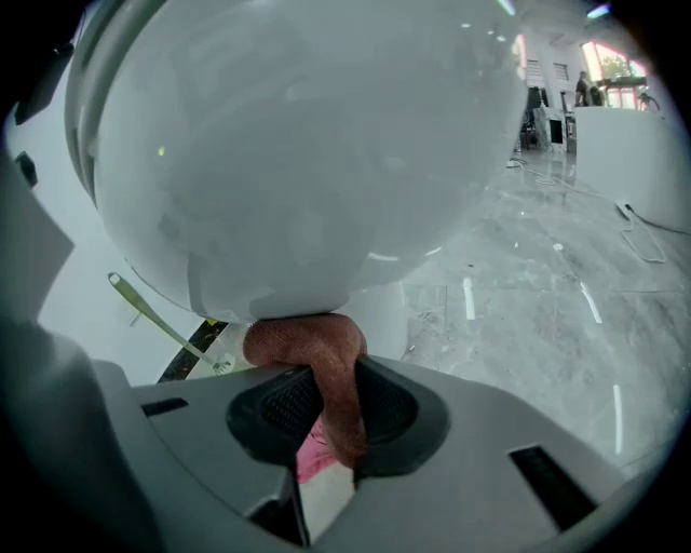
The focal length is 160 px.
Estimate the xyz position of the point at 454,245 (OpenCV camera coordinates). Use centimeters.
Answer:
(37.6, -9.9, 49.4)

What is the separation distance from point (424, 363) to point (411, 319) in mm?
110

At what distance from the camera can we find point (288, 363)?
86 millimetres

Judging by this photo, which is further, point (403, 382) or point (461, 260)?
point (461, 260)

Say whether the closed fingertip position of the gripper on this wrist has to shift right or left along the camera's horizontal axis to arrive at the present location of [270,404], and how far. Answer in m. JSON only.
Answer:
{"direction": "left", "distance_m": 0.023}

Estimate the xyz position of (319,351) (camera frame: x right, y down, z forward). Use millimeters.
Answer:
(-14, 42, 84)

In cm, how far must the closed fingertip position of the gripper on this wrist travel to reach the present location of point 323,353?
2.5

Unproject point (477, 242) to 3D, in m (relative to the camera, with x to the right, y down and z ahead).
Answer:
(0.454, -0.109, 0.459)

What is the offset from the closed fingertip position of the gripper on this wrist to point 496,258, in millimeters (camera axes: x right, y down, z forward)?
(456, -100, 271)

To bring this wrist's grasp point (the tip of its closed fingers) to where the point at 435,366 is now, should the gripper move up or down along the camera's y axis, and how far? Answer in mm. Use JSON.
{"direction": "down", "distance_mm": 120}

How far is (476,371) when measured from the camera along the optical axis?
21.8cm

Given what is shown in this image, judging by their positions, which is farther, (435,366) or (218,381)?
(435,366)

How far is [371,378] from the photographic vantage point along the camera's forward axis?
78 millimetres

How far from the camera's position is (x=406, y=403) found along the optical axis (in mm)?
56

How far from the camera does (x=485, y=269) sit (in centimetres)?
37.0

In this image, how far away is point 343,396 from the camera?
0.084 meters

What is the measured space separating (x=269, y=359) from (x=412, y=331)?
32.3 centimetres

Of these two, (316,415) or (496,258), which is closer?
(316,415)

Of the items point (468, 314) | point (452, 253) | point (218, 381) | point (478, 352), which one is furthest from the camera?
point (452, 253)

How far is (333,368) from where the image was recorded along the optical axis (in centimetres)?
8.4

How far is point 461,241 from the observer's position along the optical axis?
49.4 centimetres

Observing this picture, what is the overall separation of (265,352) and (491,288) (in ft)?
1.552

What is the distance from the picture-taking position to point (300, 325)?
0.091 m

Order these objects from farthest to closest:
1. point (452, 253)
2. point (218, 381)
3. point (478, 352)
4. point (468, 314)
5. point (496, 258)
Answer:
point (452, 253), point (496, 258), point (468, 314), point (478, 352), point (218, 381)

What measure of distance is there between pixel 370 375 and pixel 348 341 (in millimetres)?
23

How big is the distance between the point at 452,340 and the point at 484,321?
85 millimetres

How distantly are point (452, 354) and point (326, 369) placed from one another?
29.8cm
